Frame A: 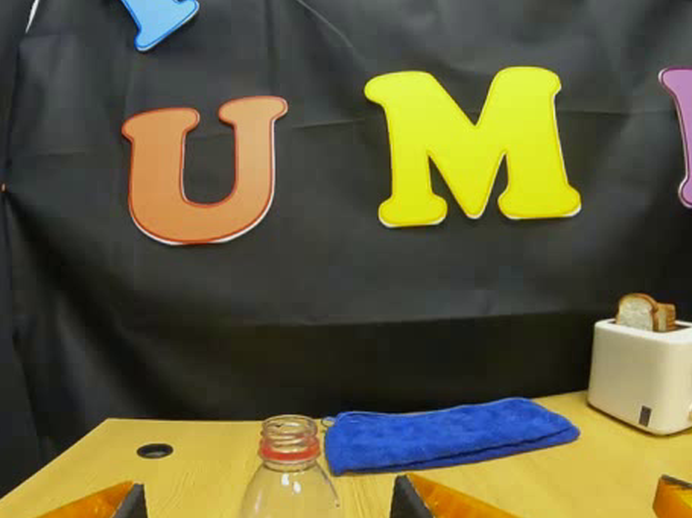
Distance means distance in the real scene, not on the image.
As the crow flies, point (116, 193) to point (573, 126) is 0.78 metres.
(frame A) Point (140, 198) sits 0.74 metres from the camera.
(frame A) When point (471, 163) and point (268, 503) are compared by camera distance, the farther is point (471, 163).
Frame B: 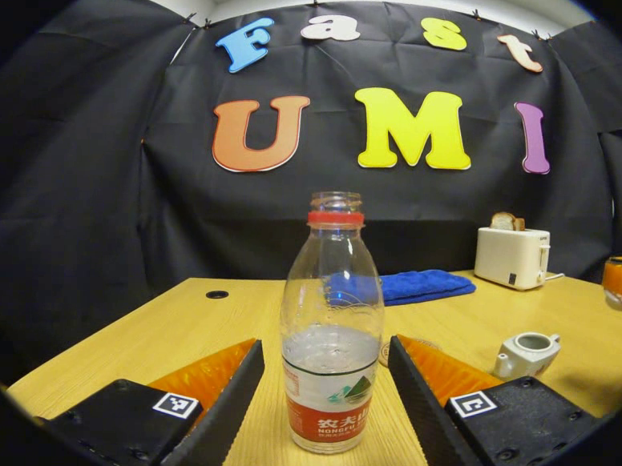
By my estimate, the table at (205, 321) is 0.36 metres from the camera.
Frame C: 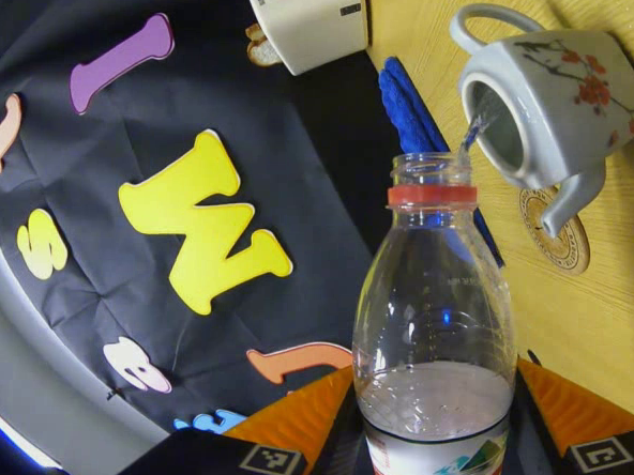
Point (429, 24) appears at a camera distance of 0.22 metres.
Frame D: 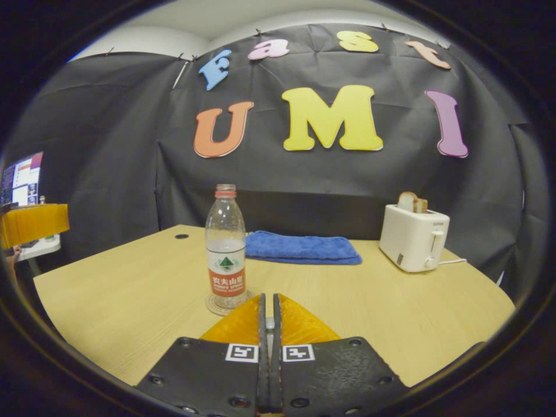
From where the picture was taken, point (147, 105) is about 0.74 metres away.
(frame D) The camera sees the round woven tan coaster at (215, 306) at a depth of 0.27 metres.
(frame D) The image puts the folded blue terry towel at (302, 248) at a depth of 0.53 metres.
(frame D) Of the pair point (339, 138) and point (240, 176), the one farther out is point (240, 176).
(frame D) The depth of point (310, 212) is 0.65 metres.
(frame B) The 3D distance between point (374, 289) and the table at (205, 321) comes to 0.34 metres.
